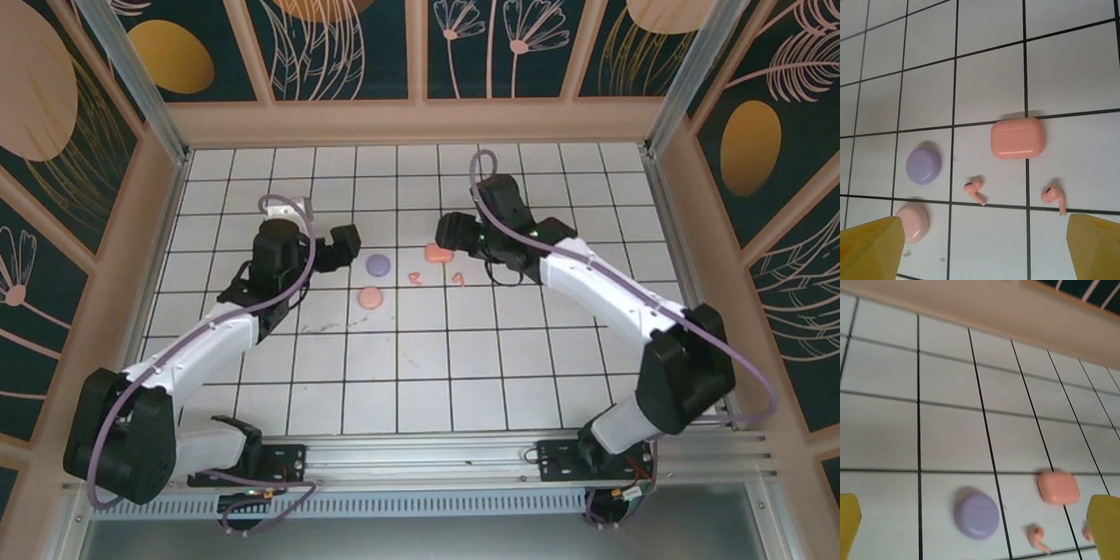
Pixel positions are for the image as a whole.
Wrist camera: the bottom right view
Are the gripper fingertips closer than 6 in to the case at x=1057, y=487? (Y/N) N
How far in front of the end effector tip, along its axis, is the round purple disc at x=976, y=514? 10.5 cm
